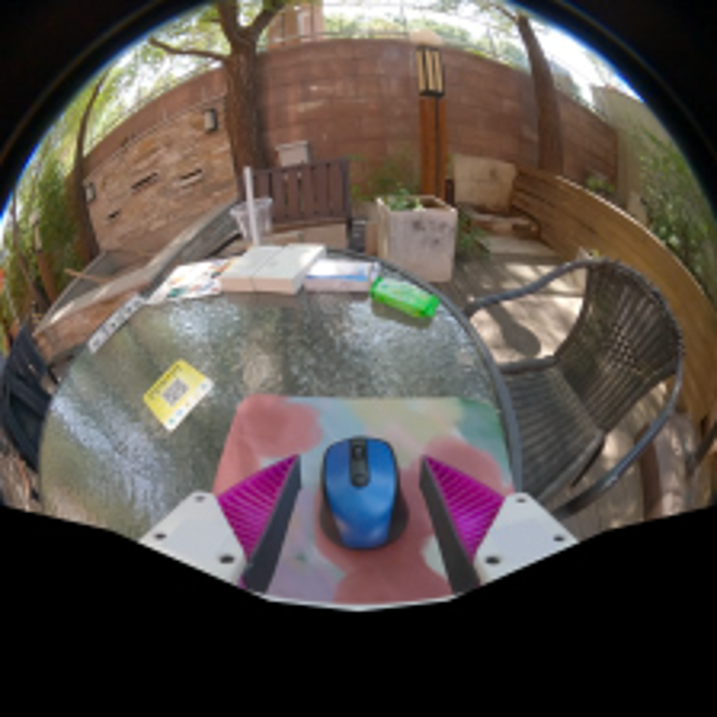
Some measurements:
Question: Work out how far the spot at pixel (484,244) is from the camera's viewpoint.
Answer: 226.4 centimetres

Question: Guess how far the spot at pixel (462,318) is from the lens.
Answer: 34.5 centimetres

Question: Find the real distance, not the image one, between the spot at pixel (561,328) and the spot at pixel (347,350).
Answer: 172.0 centimetres

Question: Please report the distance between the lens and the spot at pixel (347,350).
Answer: 31.8 centimetres

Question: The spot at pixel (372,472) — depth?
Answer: 18.2 centimetres

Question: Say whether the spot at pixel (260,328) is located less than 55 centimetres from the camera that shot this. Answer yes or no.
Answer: yes

